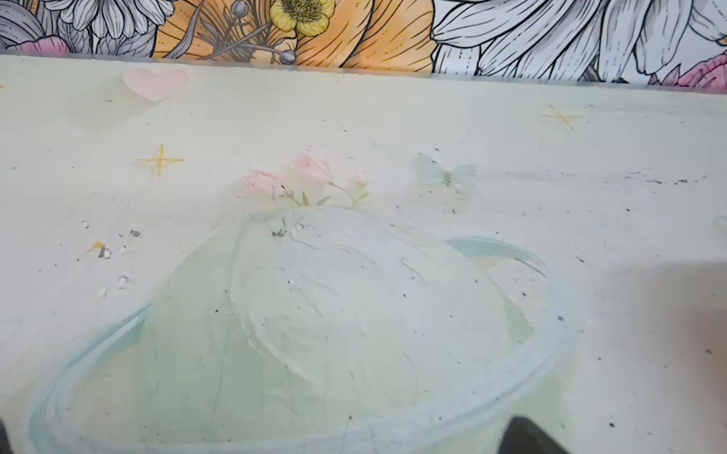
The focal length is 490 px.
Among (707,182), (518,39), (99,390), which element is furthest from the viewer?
(518,39)

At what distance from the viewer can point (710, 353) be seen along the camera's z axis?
0.31 m

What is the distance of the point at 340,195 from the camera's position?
12.88 inches

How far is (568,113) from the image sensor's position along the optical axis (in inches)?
18.87

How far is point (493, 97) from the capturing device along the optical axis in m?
0.47

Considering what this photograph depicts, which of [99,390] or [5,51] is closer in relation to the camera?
[99,390]

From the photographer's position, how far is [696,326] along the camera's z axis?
318 millimetres

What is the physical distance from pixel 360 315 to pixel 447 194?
4.84 inches

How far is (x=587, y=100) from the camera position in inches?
20.00

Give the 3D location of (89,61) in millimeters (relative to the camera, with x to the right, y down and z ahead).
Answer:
(-226, -127, 362)

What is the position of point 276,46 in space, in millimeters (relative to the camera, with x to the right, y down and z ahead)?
(-82, -159, 444)

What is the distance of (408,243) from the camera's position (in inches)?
12.27

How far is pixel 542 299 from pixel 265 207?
0.16 metres

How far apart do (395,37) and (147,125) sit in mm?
246

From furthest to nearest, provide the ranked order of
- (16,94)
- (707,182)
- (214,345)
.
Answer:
(707,182), (16,94), (214,345)

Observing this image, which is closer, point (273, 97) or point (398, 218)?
point (398, 218)

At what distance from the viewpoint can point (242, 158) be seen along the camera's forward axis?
0.33 metres

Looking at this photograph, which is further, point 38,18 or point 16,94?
point 38,18

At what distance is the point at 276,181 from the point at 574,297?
18.4 cm

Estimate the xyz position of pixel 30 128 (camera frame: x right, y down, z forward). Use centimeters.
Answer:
(-22.9, -6.2, 29.7)

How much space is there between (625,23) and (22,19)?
552mm

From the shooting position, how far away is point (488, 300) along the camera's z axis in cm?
29.4

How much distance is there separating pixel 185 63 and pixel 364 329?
30.2 cm
